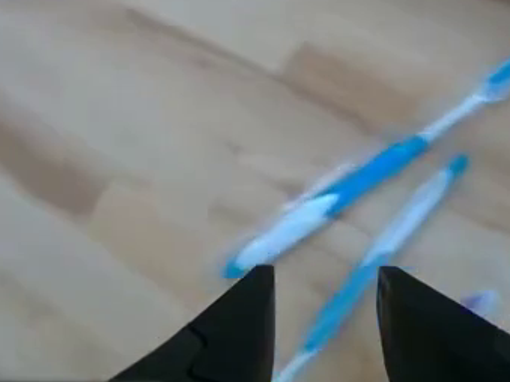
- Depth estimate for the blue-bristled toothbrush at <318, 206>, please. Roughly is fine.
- 24 centimetres
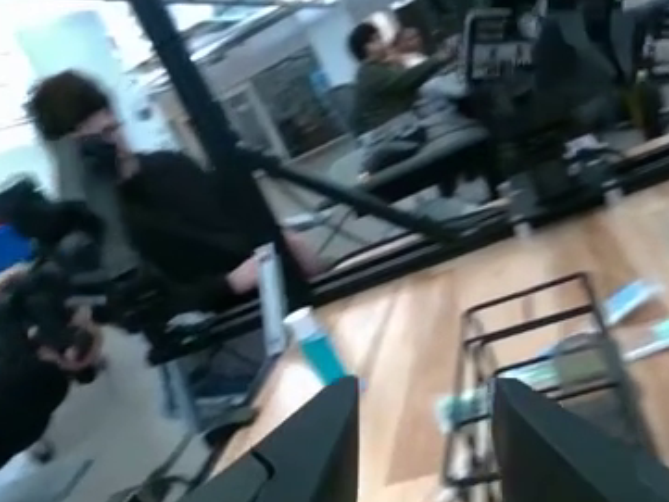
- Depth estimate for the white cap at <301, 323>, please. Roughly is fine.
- 53 centimetres
